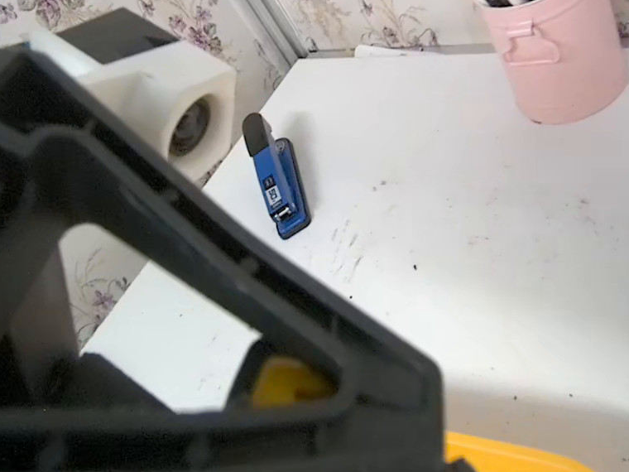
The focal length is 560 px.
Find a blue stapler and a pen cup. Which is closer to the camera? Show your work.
Blue stapler: pixel (275, 161), depth ≈ 58.5 cm
Pen cup: pixel (556, 36), depth ≈ 41.8 cm
Depths: 41.8 < 58.5
Answer: pen cup
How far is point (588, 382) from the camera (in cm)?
33.2
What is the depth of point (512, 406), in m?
0.35
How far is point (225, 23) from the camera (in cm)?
78.7
